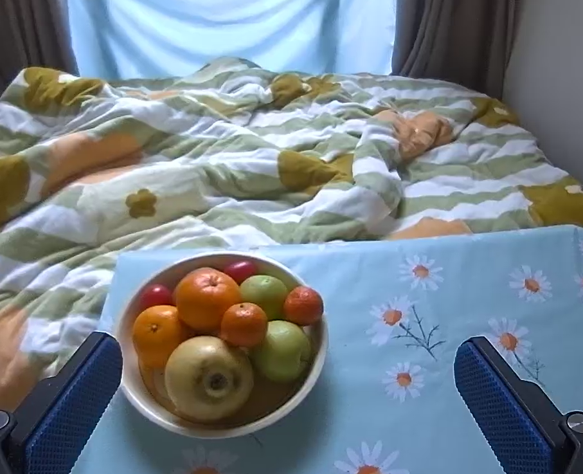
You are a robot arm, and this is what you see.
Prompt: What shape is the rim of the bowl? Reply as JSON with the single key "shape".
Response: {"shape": "round"}

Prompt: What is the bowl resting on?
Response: a light blue cloth with daisies

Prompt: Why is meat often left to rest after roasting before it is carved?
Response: Resting helps the meat keep its juices when it is cut.

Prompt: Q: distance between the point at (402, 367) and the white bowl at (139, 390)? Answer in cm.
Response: 24.2 centimeters

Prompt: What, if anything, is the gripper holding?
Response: nothing

